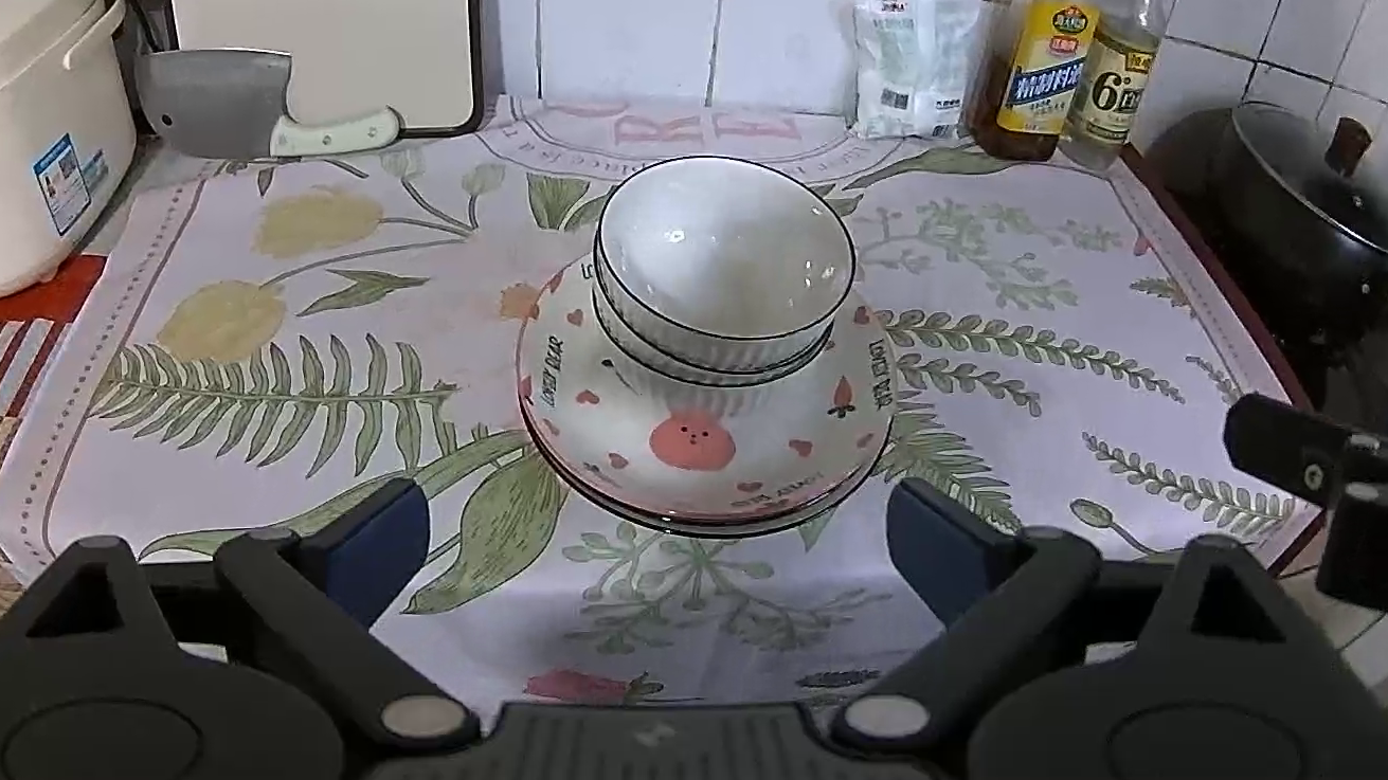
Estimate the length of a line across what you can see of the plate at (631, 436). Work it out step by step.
Physical span: about 18.9 cm
Opposite edges: (518, 380), (888, 427)
Apparent span = sqrt((888 - 518)^2 + (427 - 380)^2) = 373 px
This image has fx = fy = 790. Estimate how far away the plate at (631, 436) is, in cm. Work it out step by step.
Depth = focal length * physical span / apparent span = 790 * 18.9 / 373 = 40.0 cm
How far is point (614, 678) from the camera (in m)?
0.400
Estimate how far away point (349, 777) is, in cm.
5.2
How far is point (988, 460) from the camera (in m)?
0.426
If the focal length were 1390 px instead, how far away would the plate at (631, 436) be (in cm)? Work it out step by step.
Depth = focal length * physical span / apparent span = 1390 * 18.9 / 373 = 70.4 cm
